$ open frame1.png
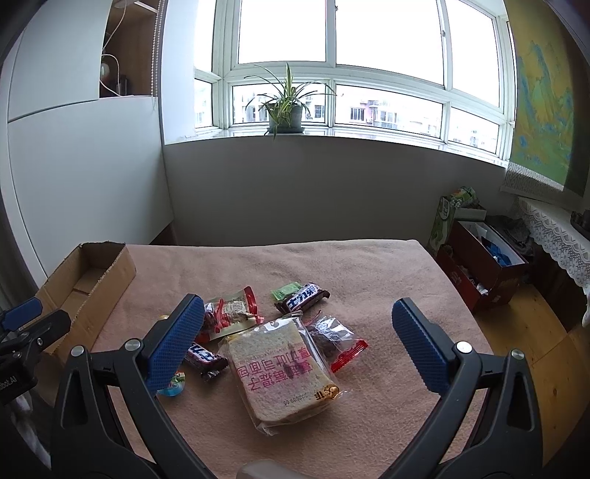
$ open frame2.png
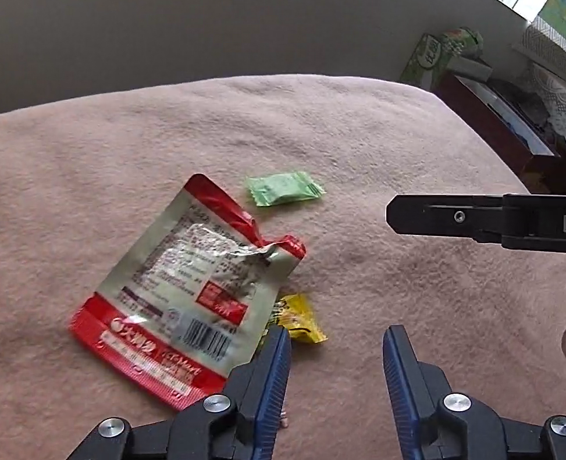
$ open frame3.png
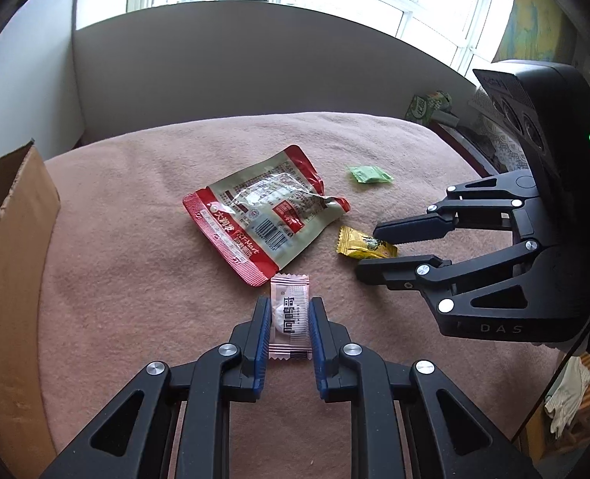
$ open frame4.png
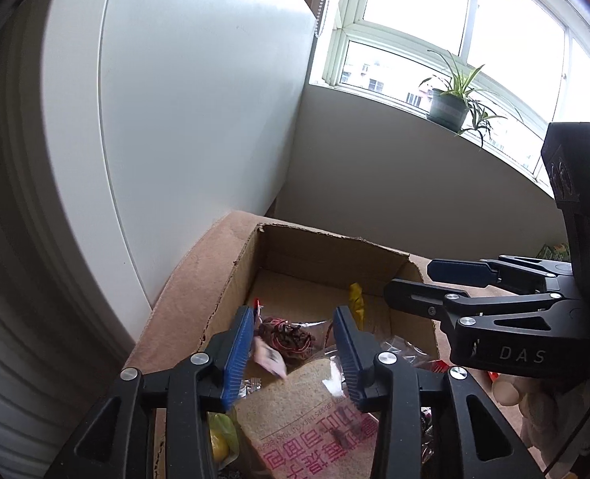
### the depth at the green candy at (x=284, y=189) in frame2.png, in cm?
Approximately 20.8 cm.

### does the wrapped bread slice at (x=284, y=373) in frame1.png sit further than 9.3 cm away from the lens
yes

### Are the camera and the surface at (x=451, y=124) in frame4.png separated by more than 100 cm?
no

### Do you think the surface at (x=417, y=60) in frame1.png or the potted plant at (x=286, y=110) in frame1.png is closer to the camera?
The potted plant at (x=286, y=110) in frame1.png, I think.

